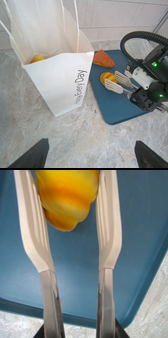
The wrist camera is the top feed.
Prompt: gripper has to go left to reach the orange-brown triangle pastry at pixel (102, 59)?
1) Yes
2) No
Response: 2

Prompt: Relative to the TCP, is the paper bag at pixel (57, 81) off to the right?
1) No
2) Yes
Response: 1

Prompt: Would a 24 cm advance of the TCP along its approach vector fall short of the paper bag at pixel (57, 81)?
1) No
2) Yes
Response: 1

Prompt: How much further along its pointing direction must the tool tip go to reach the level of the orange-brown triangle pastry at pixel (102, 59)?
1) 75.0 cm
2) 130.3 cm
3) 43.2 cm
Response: 3

